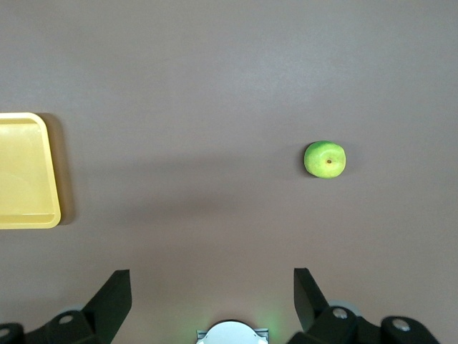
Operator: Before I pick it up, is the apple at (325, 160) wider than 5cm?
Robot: Yep
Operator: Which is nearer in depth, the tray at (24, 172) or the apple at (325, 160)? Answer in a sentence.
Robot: Between the apple at (325, 160) and the tray at (24, 172), the nearer to the camera turns out to be the apple.
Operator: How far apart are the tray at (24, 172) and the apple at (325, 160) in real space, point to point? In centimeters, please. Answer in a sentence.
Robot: The distance separating the tray at (24, 172) and the apple at (325, 160) is roughly 67.9cm.
